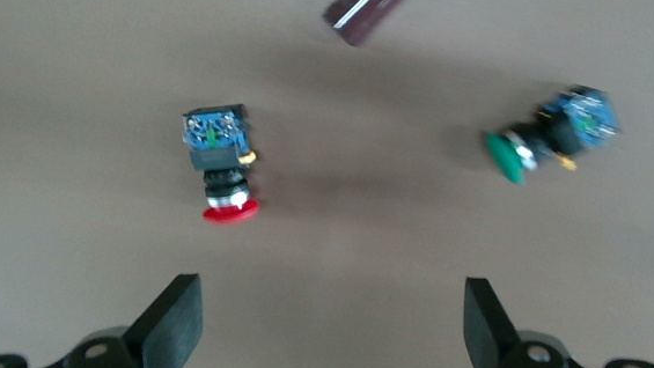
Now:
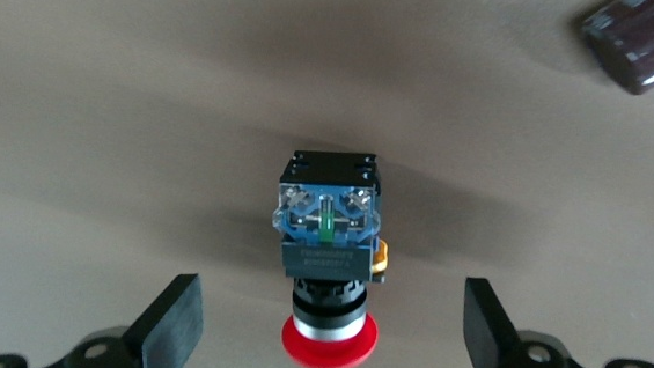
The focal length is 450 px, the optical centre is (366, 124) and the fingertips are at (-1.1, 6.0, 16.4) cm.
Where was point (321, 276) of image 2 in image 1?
[213, 167]
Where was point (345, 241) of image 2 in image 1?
[223, 145]
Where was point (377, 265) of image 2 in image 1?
[245, 158]
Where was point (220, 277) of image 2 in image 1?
[168, 193]
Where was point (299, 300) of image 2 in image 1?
[207, 185]
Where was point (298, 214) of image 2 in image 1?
[196, 134]
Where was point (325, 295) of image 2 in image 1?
[219, 179]
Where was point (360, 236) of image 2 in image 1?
[230, 141]
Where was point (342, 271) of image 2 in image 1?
[224, 162]
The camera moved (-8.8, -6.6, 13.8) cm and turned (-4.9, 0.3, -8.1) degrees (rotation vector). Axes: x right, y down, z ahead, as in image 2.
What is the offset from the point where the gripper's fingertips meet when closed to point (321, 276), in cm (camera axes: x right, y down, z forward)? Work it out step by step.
Same point in image 1: (213, 167)
Lens distortion: small
Without the rotation = (213, 167) rotated by (4.9, -0.3, 8.1) degrees = (209, 106)
Disparity in y = 106 - 276 = -170 px
Pixels from centre = 106 - 124 = -18 px
Depth = (focal length · move down - pixels from centre · move ahead) / disparity = (450 · (-6.6) - (-18) · 13.8) / (-170) = (-2970 - (-248.4)) / (-170) = -2721.6 / (-170) = 16.0 cm
Right of the camera = (x - centre x) · depth / focal length = (321 - 366) · 16.0 / 450 = -1.6 cm
Down from the camera = (y - centre y) · depth / focal length = (276 - 124) · 16.0 / 450 = 5.4 cm
Offset = (right, down, depth) - fingertips = (-1.6, 5.4, 16.0) - (-1.1, 6.0, 16.4) = (-0.5, -0.6, -0.4) cm
Would closing now pinch that exact spot? yes
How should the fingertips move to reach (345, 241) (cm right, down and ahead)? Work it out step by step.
Same point in image 1: (223, 145)
Lens distortion: small
Without the rotation = (223, 145) rotated by (4.9, -0.3, 8.1) degrees = (221, 86)
Disparity in y = 86 - 241 = -155 px
Pixels from centre = 86 - 124 = -38 px
Depth = (focal length · move down - pixels from centre · move ahead) / disparity = (450 · (-6.6) - (-38) · 13.8) / (-155) = (-2970 - (-524.4)) / (-155) = -2445.6 / (-155) = 15.8 cm
Right of the camera = (x - centre x) · depth / focal length = (345 - 366) · 15.8 / 450 = -0.7 cm
Down from the camera = (y - centre y) · depth / focal length = (241 - 124) · 15.8 / 450 = 4.1 cm
Offset = (right, down, depth) - fingertips = (-0.7, 4.1, 15.8) - (-1.1, 6.0, 16.4) = (0.4, -1.9, -0.6) cm
Would closing now pinch that exact spot? no
